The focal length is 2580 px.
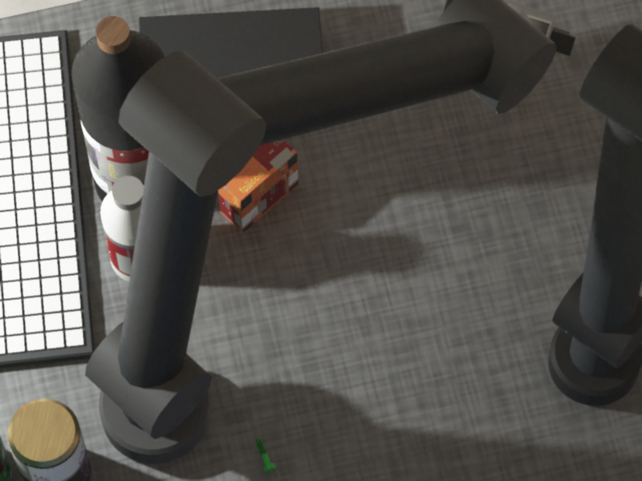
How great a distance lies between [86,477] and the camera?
2428 millimetres

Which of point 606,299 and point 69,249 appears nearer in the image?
point 606,299

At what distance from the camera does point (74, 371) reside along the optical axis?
249.8cm

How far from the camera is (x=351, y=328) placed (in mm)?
2513

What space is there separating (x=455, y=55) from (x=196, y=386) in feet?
1.325

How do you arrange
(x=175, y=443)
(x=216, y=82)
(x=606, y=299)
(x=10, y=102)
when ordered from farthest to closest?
(x=10, y=102) → (x=175, y=443) → (x=606, y=299) → (x=216, y=82)

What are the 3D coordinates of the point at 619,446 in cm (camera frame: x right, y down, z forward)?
(28.5, 19.7, 246.3)

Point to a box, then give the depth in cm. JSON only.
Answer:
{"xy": [259, 184], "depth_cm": 249.3}

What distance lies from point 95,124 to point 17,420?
0.283 m

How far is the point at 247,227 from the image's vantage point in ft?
8.373

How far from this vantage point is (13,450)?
7.679 ft

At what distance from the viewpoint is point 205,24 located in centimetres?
259.1

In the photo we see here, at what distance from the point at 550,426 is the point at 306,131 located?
505 mm

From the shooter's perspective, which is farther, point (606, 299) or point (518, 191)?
point (518, 191)

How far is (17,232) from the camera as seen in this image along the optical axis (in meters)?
2.542

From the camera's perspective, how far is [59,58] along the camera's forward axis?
103.11 inches

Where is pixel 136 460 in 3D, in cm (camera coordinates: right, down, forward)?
(-17.6, 21.0, 245.5)

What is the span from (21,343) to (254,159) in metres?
0.288
